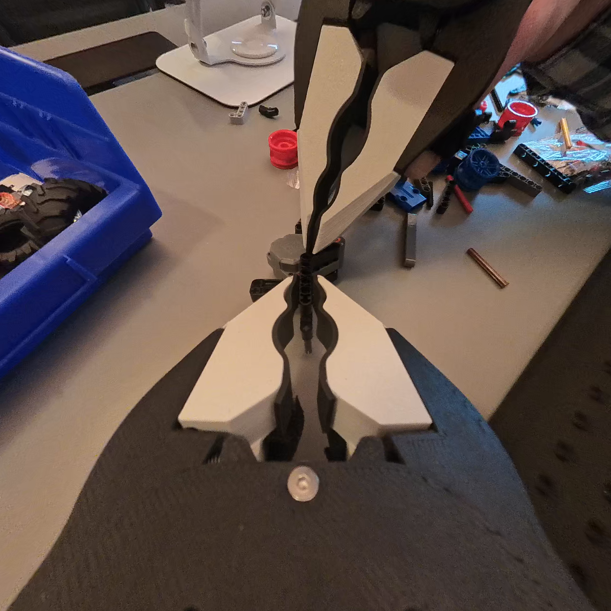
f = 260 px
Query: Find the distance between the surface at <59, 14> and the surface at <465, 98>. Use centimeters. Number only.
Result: 144.8
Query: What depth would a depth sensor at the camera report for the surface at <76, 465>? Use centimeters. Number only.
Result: 14.0
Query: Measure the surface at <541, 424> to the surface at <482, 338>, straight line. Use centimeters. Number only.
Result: 5.9
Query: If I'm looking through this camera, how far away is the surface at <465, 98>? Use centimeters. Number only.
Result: 10.1
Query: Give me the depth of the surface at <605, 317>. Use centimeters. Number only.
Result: 17.1
